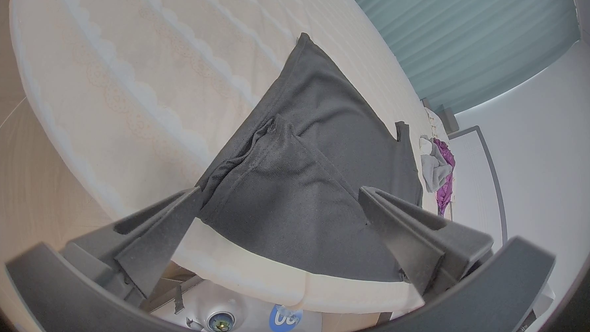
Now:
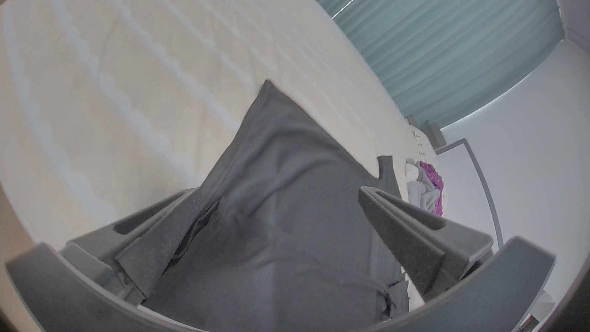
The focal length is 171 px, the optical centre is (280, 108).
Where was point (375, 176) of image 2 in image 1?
[394, 137]
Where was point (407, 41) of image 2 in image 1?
[424, 22]
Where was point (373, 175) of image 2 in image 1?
[393, 136]
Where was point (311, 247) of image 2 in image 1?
[346, 179]
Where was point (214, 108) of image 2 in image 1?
[263, 48]
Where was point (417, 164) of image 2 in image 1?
[431, 140]
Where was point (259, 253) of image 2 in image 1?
[306, 171]
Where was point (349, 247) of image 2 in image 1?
hidden
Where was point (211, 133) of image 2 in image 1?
[262, 66]
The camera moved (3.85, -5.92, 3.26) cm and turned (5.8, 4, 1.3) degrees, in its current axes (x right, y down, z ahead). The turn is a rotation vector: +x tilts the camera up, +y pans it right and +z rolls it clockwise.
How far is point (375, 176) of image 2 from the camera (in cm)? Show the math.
Same point in image 1: (394, 137)
Lens distortion: too large to triangulate
Depth ≈ 40.0 cm
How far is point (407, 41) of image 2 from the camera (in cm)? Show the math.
Same point in image 1: (424, 22)
Lens distortion: too large to triangulate
Depth ≈ 123.0 cm
